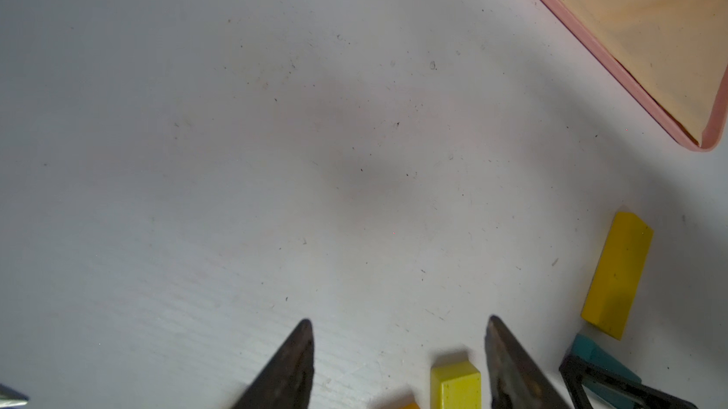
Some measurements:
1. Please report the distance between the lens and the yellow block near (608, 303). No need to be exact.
Roughly 9 inches.
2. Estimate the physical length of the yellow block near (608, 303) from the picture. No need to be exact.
close to 4 inches
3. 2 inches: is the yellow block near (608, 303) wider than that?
no
